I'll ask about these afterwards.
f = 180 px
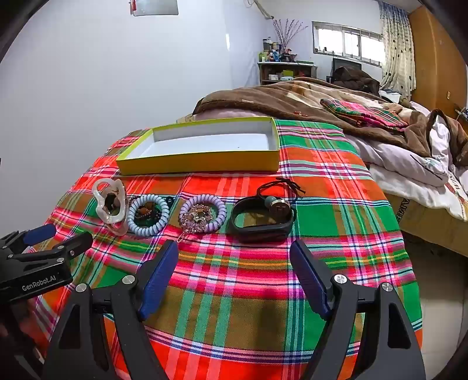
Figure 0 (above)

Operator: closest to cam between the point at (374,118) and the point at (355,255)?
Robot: The point at (355,255)
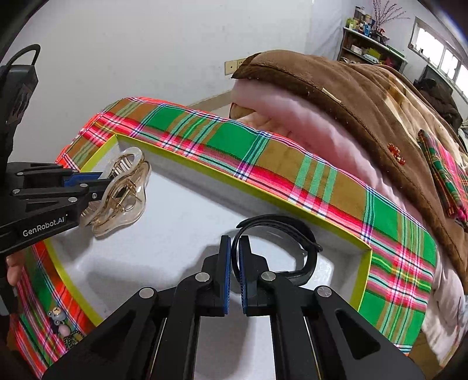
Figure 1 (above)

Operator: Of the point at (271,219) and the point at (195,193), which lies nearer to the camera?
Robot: The point at (271,219)
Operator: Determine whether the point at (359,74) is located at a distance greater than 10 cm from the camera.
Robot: Yes
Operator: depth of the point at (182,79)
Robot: 76.7 cm
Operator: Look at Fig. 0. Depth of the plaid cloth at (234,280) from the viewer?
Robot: 13.9 cm
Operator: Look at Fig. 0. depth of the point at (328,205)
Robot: 18.7 cm
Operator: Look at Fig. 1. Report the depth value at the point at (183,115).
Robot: 21.9 cm
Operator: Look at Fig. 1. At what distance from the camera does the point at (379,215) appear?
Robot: 14.7 cm
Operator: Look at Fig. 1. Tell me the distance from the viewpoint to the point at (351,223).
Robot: 14.5 cm
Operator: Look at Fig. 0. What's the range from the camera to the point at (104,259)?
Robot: 15.8 cm
